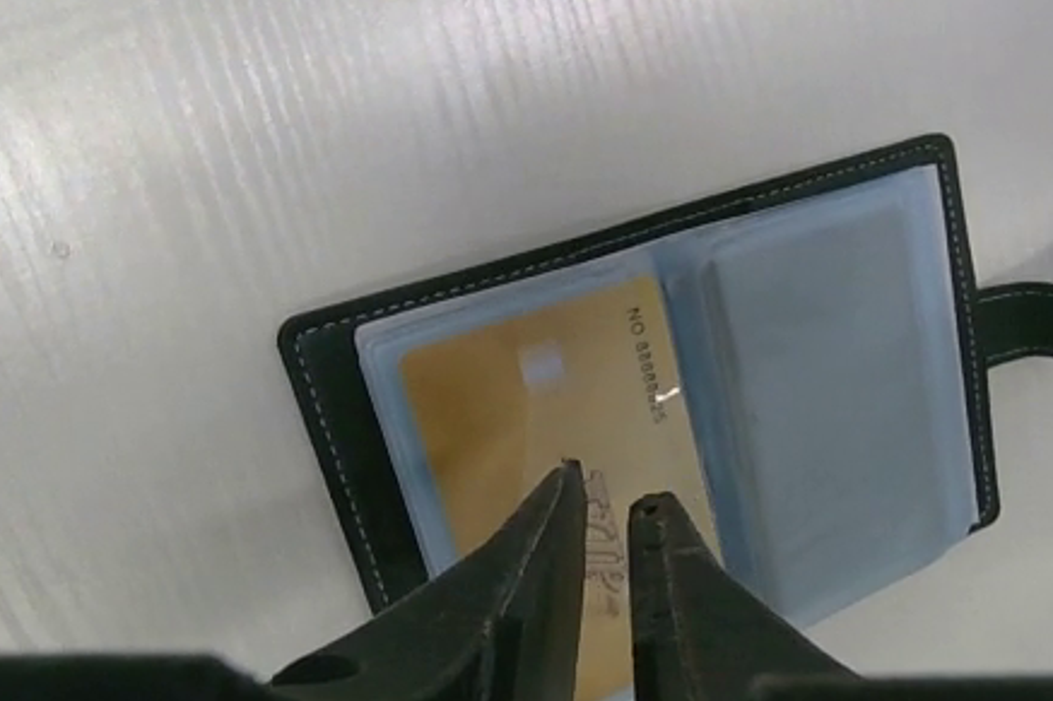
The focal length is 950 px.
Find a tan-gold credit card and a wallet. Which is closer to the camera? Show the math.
Tan-gold credit card: pixel (528, 393), depth ≈ 18.4 cm
Wallet: pixel (769, 352), depth ≈ 20.5 cm
Depths: 18.4 < 20.5
Answer: tan-gold credit card
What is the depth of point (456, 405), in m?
0.18
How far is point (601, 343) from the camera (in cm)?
18.8
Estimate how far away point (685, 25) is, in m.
0.19
